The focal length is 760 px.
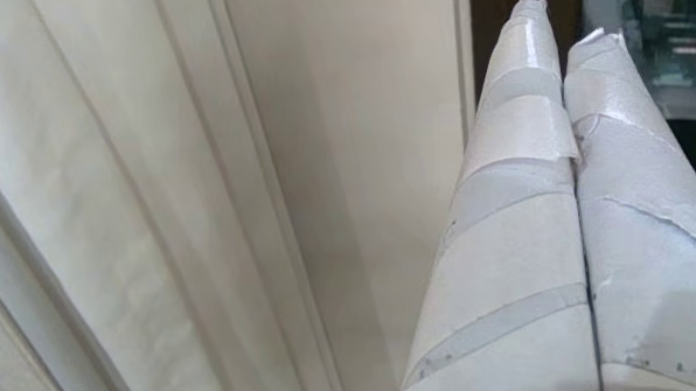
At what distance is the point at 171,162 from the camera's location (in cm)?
61.2

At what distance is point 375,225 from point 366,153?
0.117m

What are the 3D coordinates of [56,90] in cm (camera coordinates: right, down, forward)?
(-18.1, -6.8, 51.8)

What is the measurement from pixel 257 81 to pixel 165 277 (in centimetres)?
18.8

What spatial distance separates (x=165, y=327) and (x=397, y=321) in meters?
0.383

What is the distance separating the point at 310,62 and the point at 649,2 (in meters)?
0.327

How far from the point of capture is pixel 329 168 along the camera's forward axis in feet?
2.601

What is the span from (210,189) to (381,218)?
0.231m

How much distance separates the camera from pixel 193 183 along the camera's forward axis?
2.115ft

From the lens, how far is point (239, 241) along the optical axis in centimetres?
72.9

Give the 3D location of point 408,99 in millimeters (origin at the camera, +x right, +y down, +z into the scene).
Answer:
(56, -88, 705)

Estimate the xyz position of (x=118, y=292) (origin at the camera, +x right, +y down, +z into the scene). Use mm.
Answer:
(-173, 74, 642)

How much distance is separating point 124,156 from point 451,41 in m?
0.275

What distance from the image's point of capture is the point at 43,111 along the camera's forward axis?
1.706 feet

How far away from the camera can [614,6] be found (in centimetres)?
68.9

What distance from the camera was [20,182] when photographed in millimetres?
532

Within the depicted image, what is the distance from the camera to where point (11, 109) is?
0.497 m

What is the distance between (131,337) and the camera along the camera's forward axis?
67.4 centimetres
